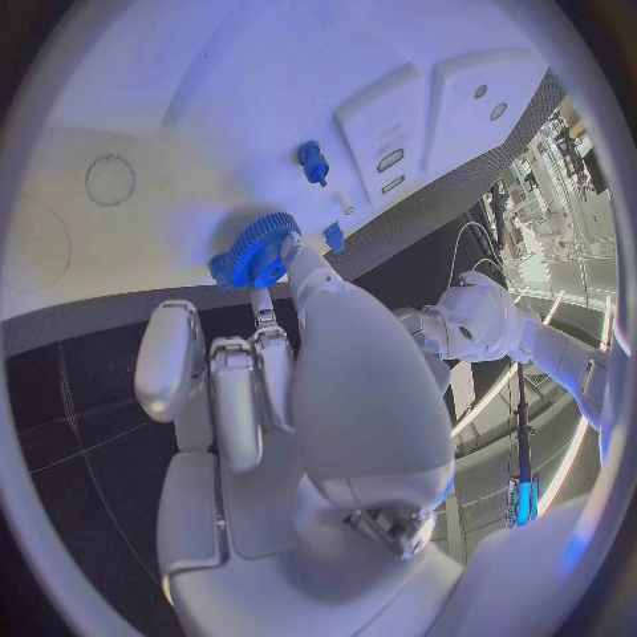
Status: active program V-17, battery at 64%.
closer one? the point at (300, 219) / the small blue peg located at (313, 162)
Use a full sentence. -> Weighing the point at (300, 219) against the small blue peg located at (313, 162) for camera distance, the nearer is the small blue peg located at (313, 162).
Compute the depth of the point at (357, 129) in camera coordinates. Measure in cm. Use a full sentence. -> The camera is separated from the point at (357, 129) by 8 cm.
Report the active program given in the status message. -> V-17
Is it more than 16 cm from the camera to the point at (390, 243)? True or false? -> True.
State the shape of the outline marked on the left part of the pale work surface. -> Circular
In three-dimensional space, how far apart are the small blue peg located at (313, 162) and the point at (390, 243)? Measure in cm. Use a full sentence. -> The Euclidean distance from the small blue peg located at (313, 162) to the point at (390, 243) measures 37 cm.
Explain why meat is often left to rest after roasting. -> Resting lets the juices settle back through the meat, so it loses less moisture when carved.
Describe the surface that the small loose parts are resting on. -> A smooth, pale tabletop
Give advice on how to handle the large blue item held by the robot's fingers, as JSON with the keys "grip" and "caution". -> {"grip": "Pinch it firmly but gently between the thumb and fingertips", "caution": "Avoid knocking or scraping the teeth around its rim"}
